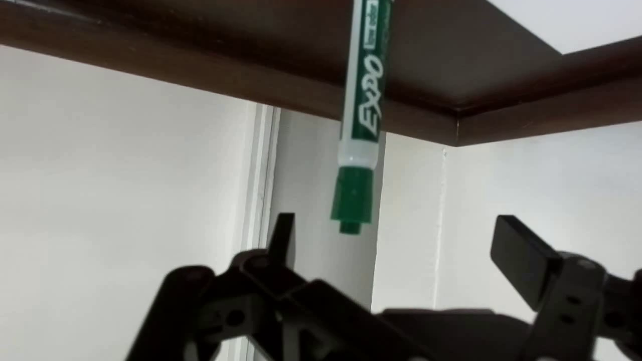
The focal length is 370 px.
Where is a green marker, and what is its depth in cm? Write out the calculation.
Position in the image: (364, 105)
Endpoints: (343, 114), (381, 118)
Size in the image = √((381 − 343)² + (118 − 114)²) = 38 px
True size ≈ 1.6 cm
Distance from the camera = focal length × true size / size in the image = 370 × 1.6 / 38 = 15.6 cm
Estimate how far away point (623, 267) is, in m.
0.291
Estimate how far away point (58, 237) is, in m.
1.026
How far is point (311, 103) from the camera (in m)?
0.312
